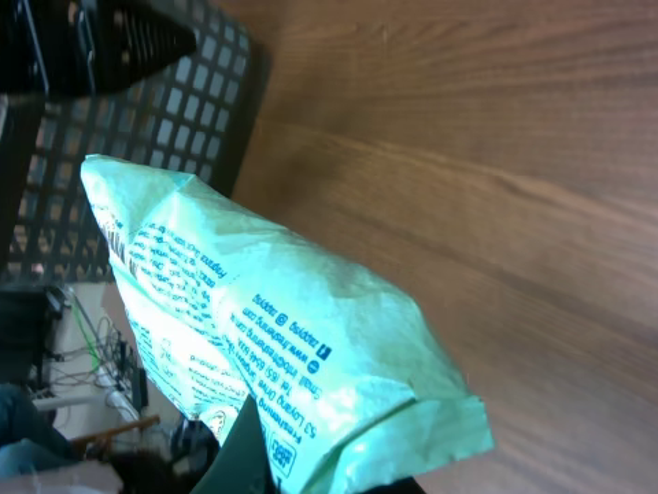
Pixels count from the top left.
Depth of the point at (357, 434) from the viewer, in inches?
3.0 inches.

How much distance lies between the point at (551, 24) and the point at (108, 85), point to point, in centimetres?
32.2 centimetres.

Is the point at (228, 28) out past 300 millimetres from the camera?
Yep.

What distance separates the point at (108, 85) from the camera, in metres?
0.258 metres.

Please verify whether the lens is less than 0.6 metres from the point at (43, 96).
Yep.

